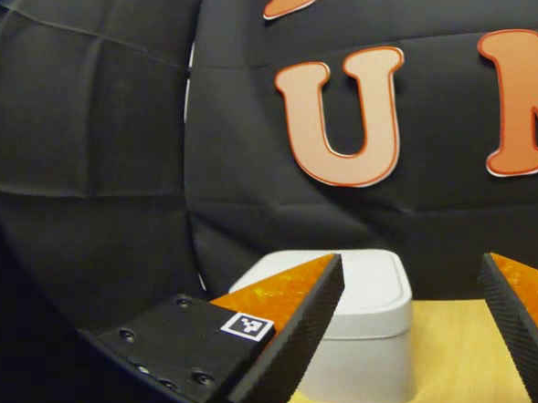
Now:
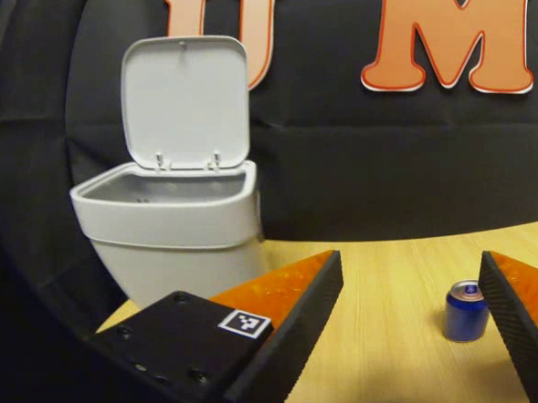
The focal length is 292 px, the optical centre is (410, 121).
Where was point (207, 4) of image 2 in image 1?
[324, 95]
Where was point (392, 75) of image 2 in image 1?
[516, 160]
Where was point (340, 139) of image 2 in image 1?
[471, 219]
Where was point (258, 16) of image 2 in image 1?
[381, 112]
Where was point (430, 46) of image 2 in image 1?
out of view
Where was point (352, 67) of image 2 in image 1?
[476, 155]
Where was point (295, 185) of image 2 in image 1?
[427, 260]
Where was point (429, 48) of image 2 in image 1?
out of view
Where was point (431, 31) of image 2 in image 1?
out of view
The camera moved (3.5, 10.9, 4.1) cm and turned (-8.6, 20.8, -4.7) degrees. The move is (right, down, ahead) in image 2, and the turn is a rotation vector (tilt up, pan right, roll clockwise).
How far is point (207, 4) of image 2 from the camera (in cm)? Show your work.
Match in image 1: (324, 95)
Lens distortion: too large to triangulate
Estimated depth ~ 48.5 cm
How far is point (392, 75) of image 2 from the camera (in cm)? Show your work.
Match in image 1: (516, 160)
Lens distortion: too large to triangulate
Estimated depth ~ 56.2 cm
